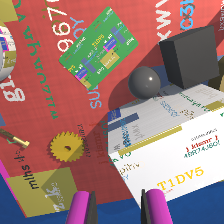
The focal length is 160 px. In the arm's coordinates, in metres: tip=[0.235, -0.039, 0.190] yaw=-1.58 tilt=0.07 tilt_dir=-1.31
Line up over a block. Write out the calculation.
Block: pixel (191, 57)
Spot straight below the gripper: (111, 108)
Error right in the picture: about 0.082 m
Error up in the picture: about 0.069 m
Picture right, in the arm's axes = (cos(yaw), sin(yaw)) = (cos(-1.58), sin(-1.58)) = (-0.009, -1.000)
Picture up, in the arm's axes = (-sin(yaw), cos(yaw)) = (1.000, -0.009)
Move = error right * picture right + error up * picture up = 0.082 * (-0.009, -1.000) + 0.069 * (1.000, -0.009) = (0.068, -0.083) m
Goal = tip + move = (0.235, -0.039) + (0.068, -0.083) = (0.303, -0.122) m
Distance to move = sqrt(0.068^2 + (-0.083)^2) = 0.107 m
Already lined up (within 0.02 m)? 0.107 >= 0.02, so no
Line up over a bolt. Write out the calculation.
Bolt: pixel (13, 137)
Spot straight below the gripper: (111, 108)
Error right in the picture: about -0.136 m
Error up in the picture: about -0.033 m
Picture right, in the arm's axes = (cos(yaw), sin(yaw)) = (cos(-1.58), sin(-1.58)) = (-0.009, -1.000)
Picture up, in the arm's axes = (-sin(yaw), cos(yaw)) = (1.000, -0.009)
Move = error right * picture right + error up * picture up = -0.136 * (-0.009, -1.000) + (-0.033) * (1.000, -0.009) = (-0.032, 0.136) m
Goal = tip + move = (0.235, -0.039) + (-0.032, 0.136) = (0.203, 0.097) m
Distance to move = sqrt((-0.032)^2 + 0.136^2) = 0.140 m
Already lined up (within 0.02 m)? 0.140 >= 0.02, so no
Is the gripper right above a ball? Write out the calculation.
Ball: pixel (144, 83)
Spot straight below the gripper: (111, 108)
Error right in the picture: about 0.037 m
Error up in the picture: about 0.042 m
Picture right, in the arm's axes = (cos(yaw), sin(yaw)) = (cos(-1.58), sin(-1.58)) = (-0.009, -1.000)
Picture up, in the arm's axes = (-sin(yaw), cos(yaw)) = (1.000, -0.009)
Move = error right * picture right + error up * picture up = 0.037 * (-0.009, -1.000) + 0.042 * (1.000, -0.009) = (0.042, -0.037) m
Goal = tip + move = (0.235, -0.039) + (0.042, -0.037) = (0.277, -0.076) m
Distance to move = sqrt(0.042^2 + (-0.037)^2) = 0.056 m
Lined up (within 0.02 m)? 0.056 >= 0.02, so no
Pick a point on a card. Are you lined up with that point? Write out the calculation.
Card: pixel (99, 49)
Spot straight below the gripper: (111, 108)
Error right in the picture: about -0.011 m
Error up in the picture: about 0.078 m
Picture right, in the arm's axes = (cos(yaw), sin(yaw)) = (cos(-1.58), sin(-1.58)) = (-0.009, -1.000)
Picture up, in the arm's axes = (-sin(yaw), cos(yaw)) = (1.000, -0.009)
Move = error right * picture right + error up * picture up = -0.011 * (-0.009, -1.000) + 0.078 * (1.000, -0.009) = (0.078, 0.010) m
Goal = tip + move = (0.235, -0.039) + (0.078, 0.010) = (0.313, -0.029) m
Distance to move = sqrt(0.078^2 + 0.010^2) = 0.079 m
Lined up (within 0.02 m)? 0.079 >= 0.02, so no
